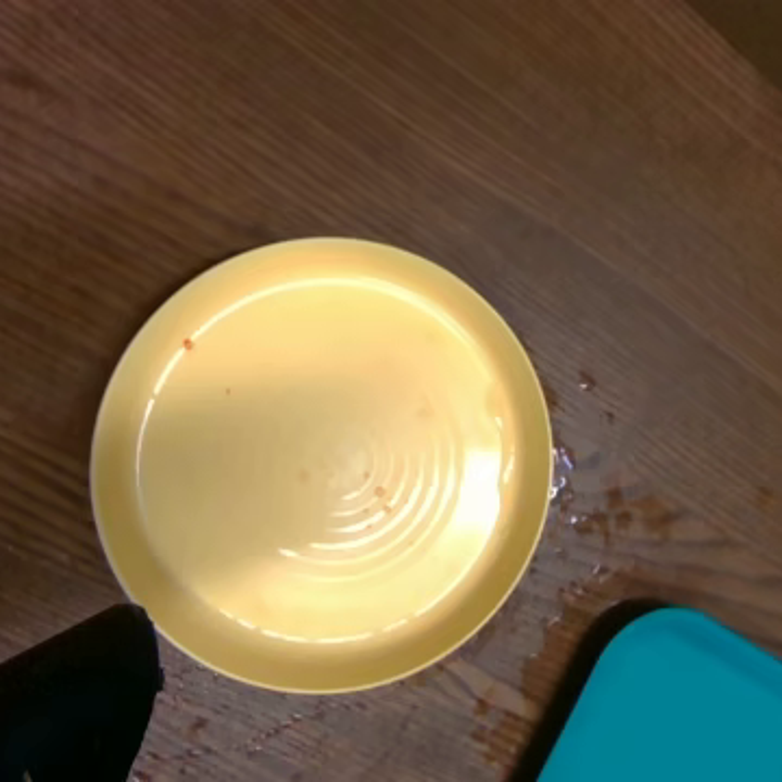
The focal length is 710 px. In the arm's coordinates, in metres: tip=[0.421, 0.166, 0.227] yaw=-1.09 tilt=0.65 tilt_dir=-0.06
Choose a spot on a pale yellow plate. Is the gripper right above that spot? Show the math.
Pale yellow plate: pixel (324, 452)
Spot straight below the gripper: (302, 512)
Gap right in the picture ≈ 0.008 m
Gap up in the picture ≈ 0.025 m
Picture right, in the arm's axes = (cos(yaw), sin(yaw)) = (cos(-1.09), sin(-1.09)) = (0.462, -0.887)
Picture up, in the arm's axes = (-sin(yaw), cos(yaw)) = (0.887, 0.462)
Move = gap right · picture right + gap up · picture up = 0.008 · (0.462, -0.887) + 0.025 · (0.887, 0.462) = (0.026, 0.004) m
New position = tip + move = (0.421, 0.166) + (0.026, 0.004) = (0.447, 0.170) m
Length of the move = √(0.026² + 0.004²) = 0.026 m
Lined up (within 0.02 m)? 0.026 ≥ 0.02, so no
